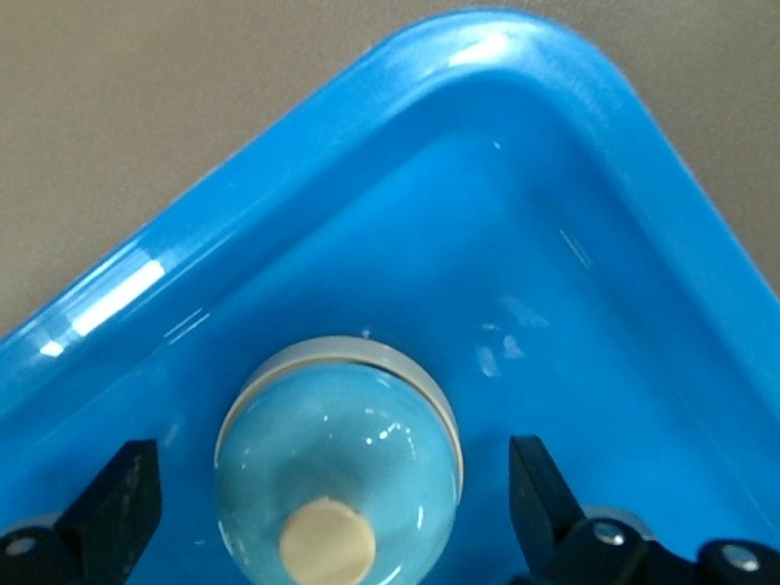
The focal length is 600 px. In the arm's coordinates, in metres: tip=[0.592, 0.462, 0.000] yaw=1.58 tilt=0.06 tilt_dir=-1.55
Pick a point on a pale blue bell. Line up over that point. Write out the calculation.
Pale blue bell: pixel (337, 468)
Spot straight below the gripper: (333, 448)
Gap right in the picture: about 0.005 m
Gap up in the picture: about 0.013 m, after correcting for the viewing angle (in raw pixels, the point is below the landing spot)
Picture right, in the arm's axes = (cos(yaw), sin(yaw)) = (cos(1.58), sin(1.58)) = (-0.009, 1.000)
Picture up, in the arm's axes = (-sin(yaw), cos(yaw)) = (-1.000, -0.009)
Move = gap right * picture right + gap up * picture up = 0.005 * (-0.009, 1.000) + 0.013 * (-1.000, -0.009) = (-0.013, 0.005) m
New position = tip + move = (0.592, 0.462) + (-0.013, 0.005) = (0.579, 0.467) m
Distance to move = sqrt((-0.013)^2 + 0.005^2) = 0.014 m
Lined up already (within 0.02 m)? 0.014 < 0.02, so yes
